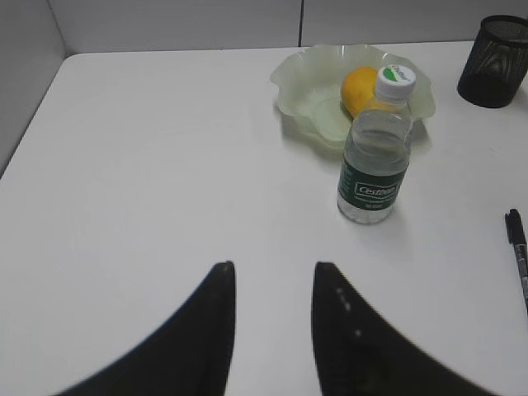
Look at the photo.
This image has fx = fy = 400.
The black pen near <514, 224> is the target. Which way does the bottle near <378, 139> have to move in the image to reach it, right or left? right
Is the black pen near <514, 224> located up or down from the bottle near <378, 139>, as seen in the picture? down
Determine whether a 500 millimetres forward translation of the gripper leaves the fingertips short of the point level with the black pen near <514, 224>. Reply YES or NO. NO
